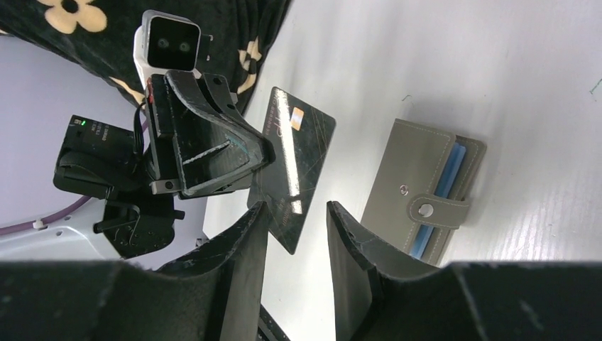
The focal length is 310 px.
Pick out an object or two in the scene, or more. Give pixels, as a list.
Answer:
- grey wallet (419,189)

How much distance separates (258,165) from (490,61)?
0.605ft

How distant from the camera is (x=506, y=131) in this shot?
0.674 ft

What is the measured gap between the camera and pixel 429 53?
10.54 inches

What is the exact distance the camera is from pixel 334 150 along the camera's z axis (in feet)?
1.202

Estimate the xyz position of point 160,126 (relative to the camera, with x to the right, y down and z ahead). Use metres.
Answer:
(-0.105, -0.035, 0.232)

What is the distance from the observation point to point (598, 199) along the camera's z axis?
163 mm

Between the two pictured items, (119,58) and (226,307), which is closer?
(226,307)

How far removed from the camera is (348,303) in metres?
0.082

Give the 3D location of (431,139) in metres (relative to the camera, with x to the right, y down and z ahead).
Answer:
(0.098, -0.024, 0.227)

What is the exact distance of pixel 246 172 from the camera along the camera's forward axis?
19.9 centimetres

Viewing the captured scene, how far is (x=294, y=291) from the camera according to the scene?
402mm

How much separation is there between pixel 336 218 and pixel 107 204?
277 millimetres

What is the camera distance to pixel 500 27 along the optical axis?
218 mm

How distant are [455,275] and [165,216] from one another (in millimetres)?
331

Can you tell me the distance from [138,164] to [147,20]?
128mm

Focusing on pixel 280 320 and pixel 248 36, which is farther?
pixel 248 36
